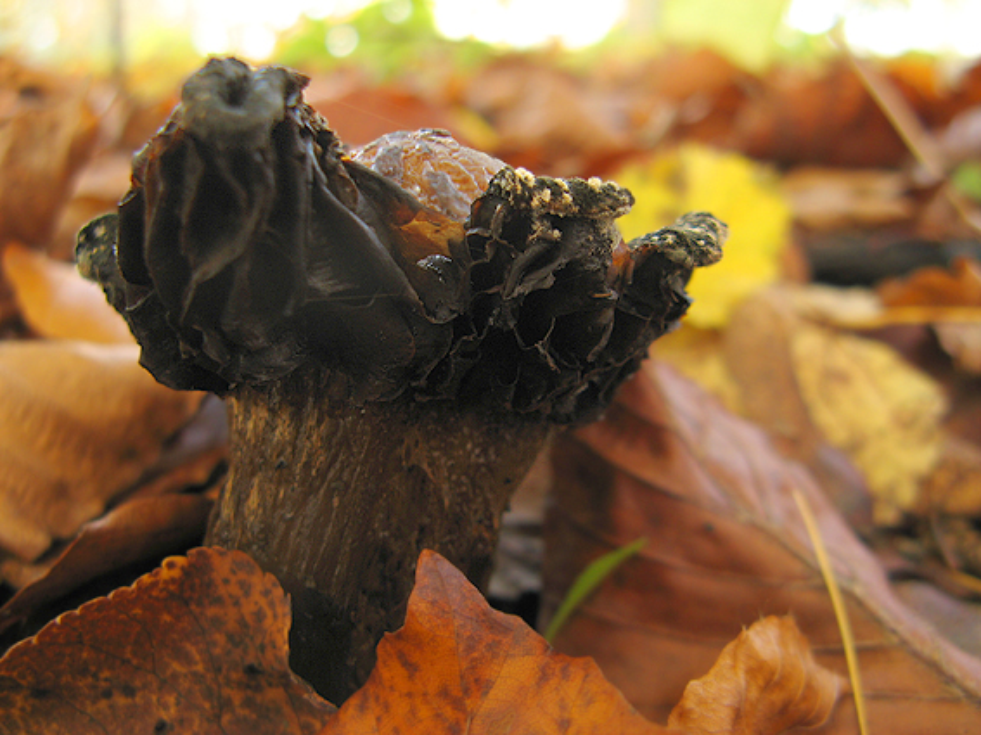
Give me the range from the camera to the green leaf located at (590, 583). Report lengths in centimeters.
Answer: 15 centimeters
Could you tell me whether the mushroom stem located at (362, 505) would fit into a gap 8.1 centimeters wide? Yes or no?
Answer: Yes
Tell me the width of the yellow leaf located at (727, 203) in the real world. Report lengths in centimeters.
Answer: 4 centimeters
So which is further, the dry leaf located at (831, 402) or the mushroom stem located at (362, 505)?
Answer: The dry leaf
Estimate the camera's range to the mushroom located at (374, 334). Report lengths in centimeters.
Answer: 11 centimeters
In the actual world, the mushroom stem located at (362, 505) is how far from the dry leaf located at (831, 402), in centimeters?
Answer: 12 centimeters
